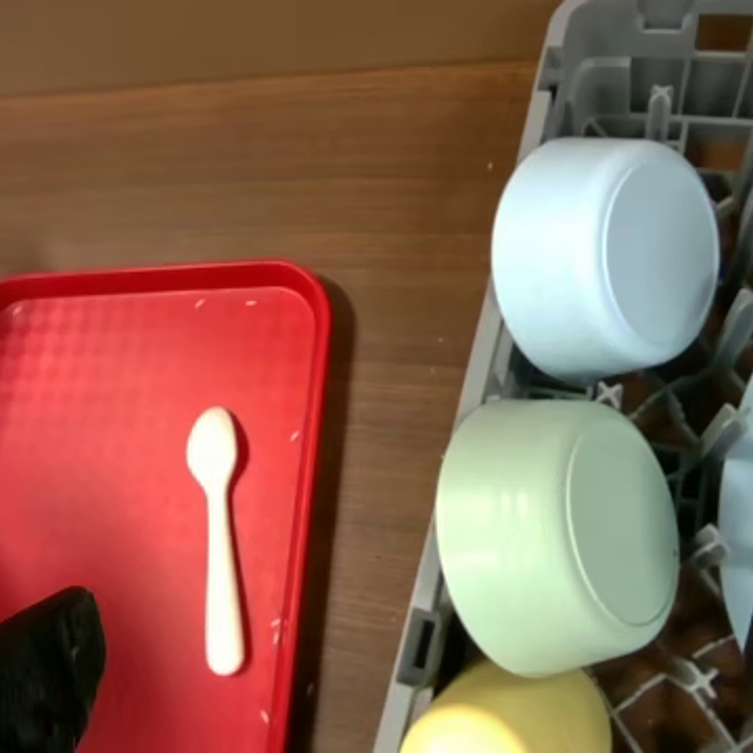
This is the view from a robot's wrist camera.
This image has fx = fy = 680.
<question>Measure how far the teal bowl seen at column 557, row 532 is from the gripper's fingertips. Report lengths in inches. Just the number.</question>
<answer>6.0</answer>
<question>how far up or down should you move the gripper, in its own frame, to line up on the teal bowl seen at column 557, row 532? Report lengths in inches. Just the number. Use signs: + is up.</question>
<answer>-3.1</answer>
